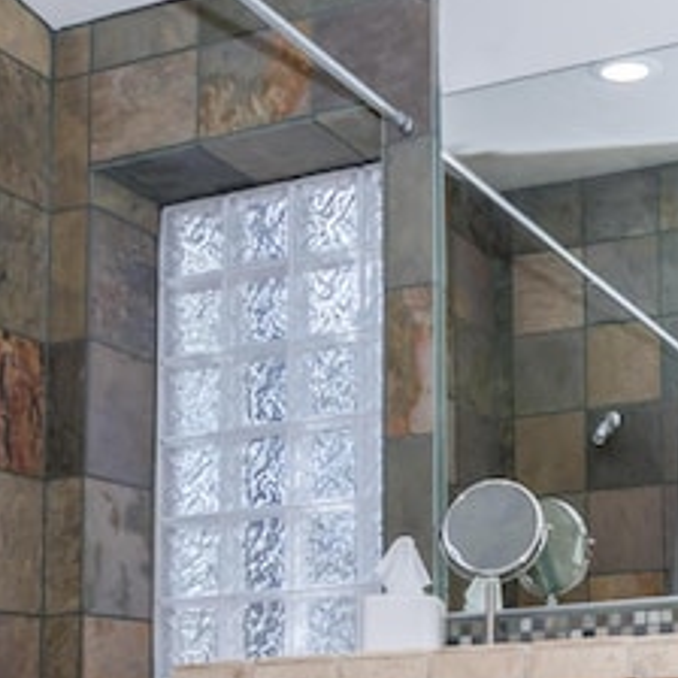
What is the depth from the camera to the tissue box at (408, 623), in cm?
256.6
